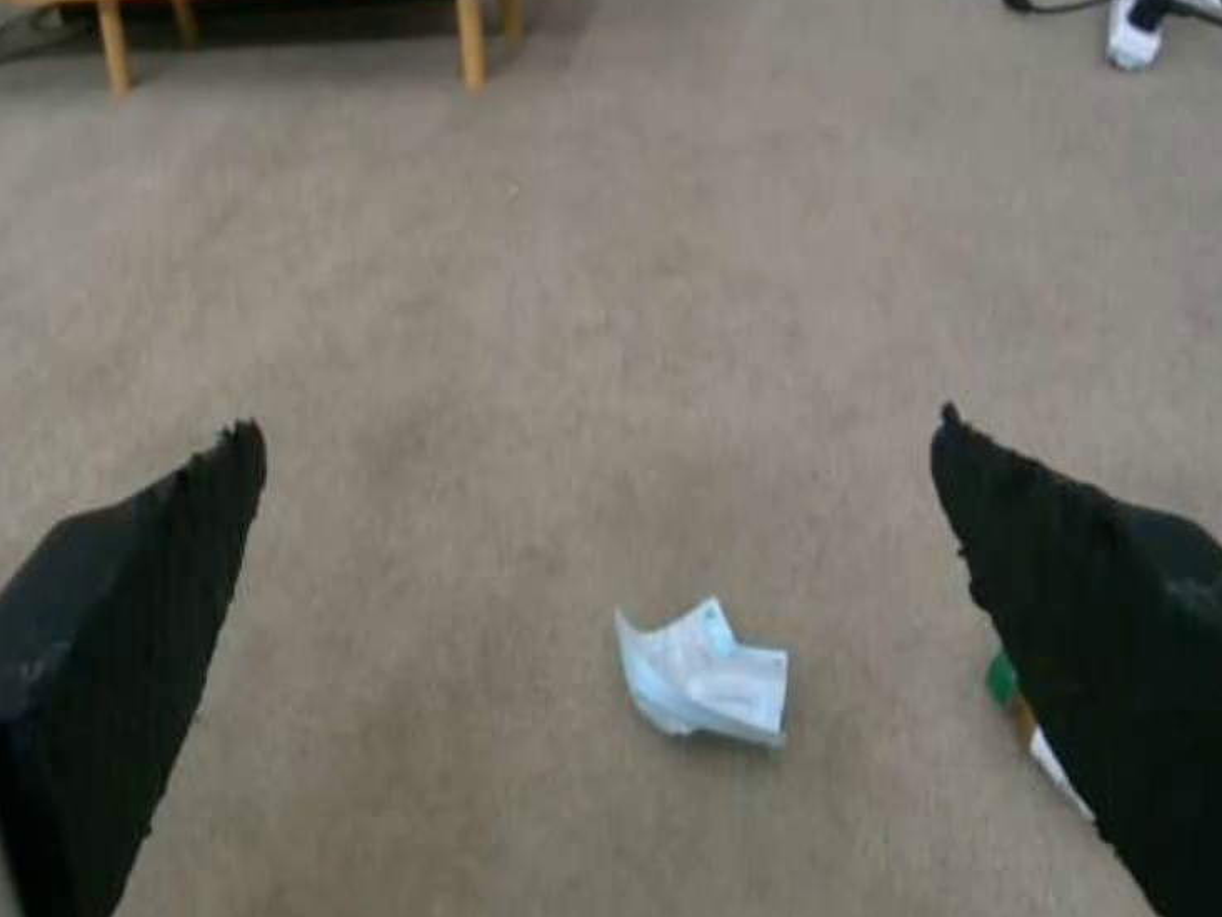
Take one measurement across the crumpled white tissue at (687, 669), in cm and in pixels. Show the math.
Actual size ≈ 11.7 cm
Endpoints: (618, 664), (789, 678)
Size in the image = √((789 − 618)² + (678 − 664)²) = 172 px
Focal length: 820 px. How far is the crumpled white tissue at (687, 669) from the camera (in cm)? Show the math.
Distance from the camera = focal length × actual size / size in the image = 820 × 11.7 / 172 = 55.8 cm
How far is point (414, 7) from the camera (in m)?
1.576
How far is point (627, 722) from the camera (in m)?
0.577
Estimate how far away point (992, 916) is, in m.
0.468
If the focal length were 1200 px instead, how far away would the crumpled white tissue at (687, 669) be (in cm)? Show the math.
Distance from the camera = focal length × actual size / size in the image = 1200 × 11.7 / 172 = 81.6 cm
